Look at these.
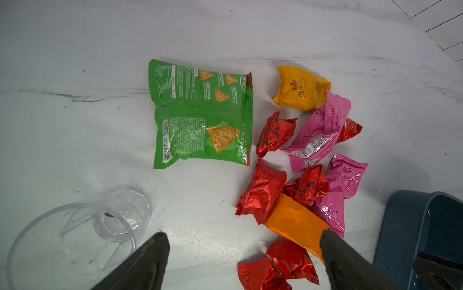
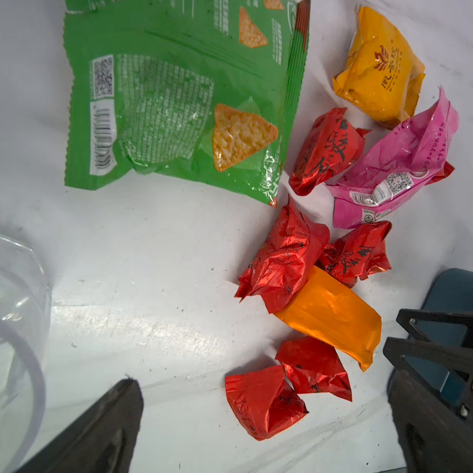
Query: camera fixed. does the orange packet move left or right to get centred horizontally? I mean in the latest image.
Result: left
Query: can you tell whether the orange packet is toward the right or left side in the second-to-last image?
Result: right
